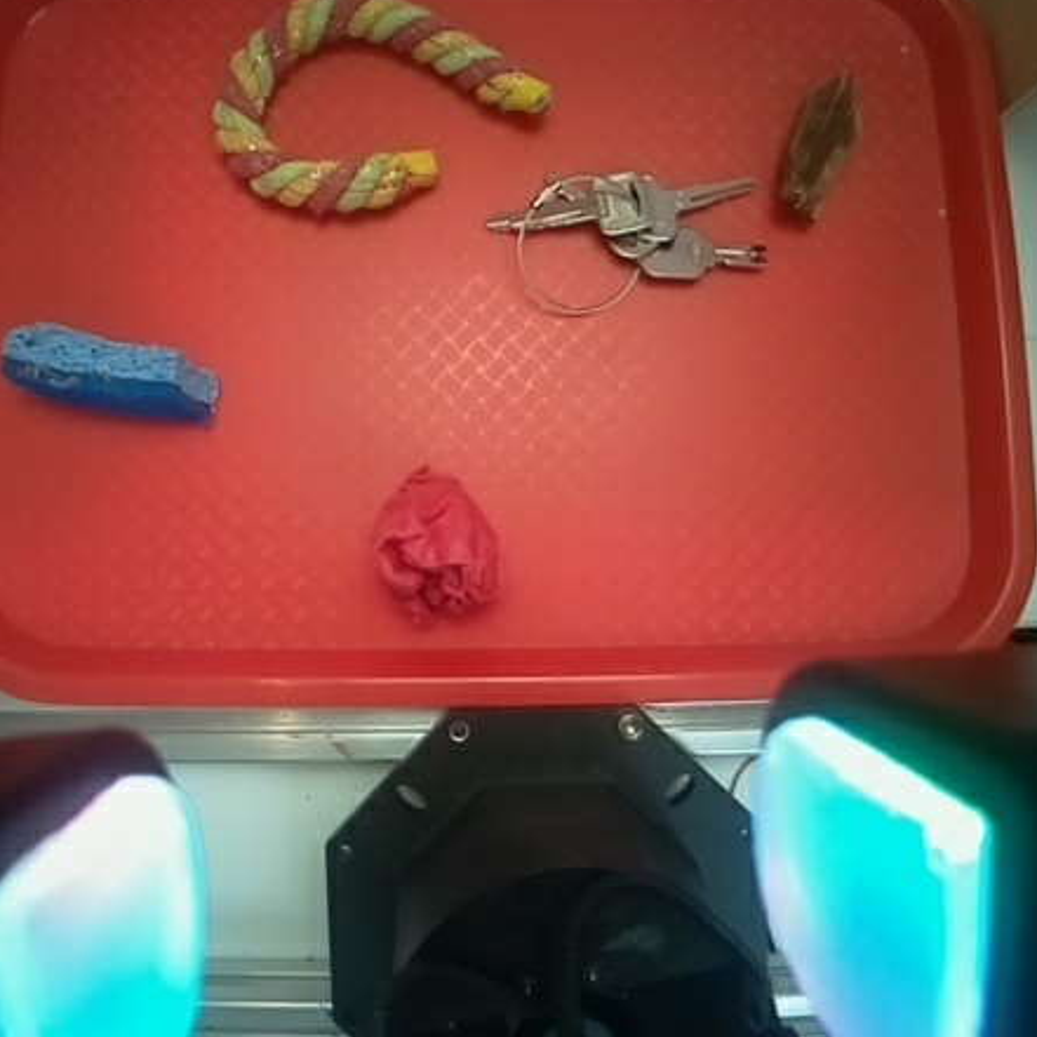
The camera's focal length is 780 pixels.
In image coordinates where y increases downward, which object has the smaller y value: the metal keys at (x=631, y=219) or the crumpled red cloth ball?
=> The metal keys
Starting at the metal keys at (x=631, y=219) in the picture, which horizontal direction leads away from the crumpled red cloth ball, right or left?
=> Right
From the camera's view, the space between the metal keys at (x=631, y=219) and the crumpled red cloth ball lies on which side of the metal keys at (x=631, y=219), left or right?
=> Left
